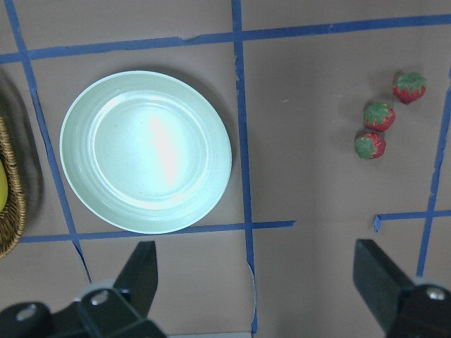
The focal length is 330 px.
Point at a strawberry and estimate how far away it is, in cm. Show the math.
Location: (409, 87)
Edge pixels: (400, 77), (420, 97)
Apparent span = sqrt((420 - 400)^2 + (97 - 77)^2) = 28 px
Physical span: about 3.0 cm
Depth = focal length * physical span / apparent span = 330 * 3.0 / 28 = 35.4 cm
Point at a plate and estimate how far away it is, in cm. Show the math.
Location: (146, 153)
Edge pixels: (60, 152), (230, 152)
Apparent span = 230 - 60 = 170 px
Physical span: about 19.5 cm
Depth = focal length * physical span / apparent span = 330 * 19.5 / 170 = 37.9 cm
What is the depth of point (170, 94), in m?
0.365
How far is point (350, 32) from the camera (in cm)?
35.2
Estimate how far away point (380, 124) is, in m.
0.360
